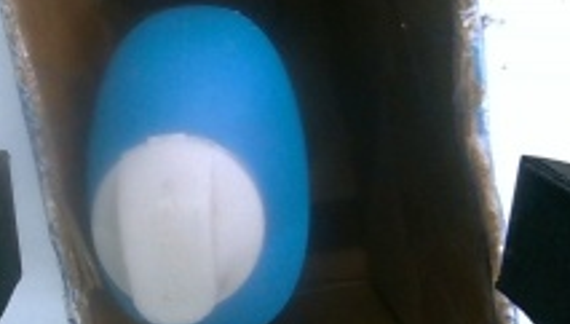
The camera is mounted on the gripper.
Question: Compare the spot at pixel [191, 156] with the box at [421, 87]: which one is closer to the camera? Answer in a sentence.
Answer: Between the spot at pixel [191, 156] and the box at [421, 87], the one that comes first in depth is the spot at pixel [191, 156].

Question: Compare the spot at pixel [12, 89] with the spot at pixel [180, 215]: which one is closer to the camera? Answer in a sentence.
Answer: Between the spot at pixel [12, 89] and the spot at pixel [180, 215], the one that comes first in depth is the spot at pixel [180, 215].

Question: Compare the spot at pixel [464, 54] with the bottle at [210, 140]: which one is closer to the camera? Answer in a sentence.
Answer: Between the spot at pixel [464, 54] and the bottle at [210, 140], the one that comes first in depth is the bottle at [210, 140].

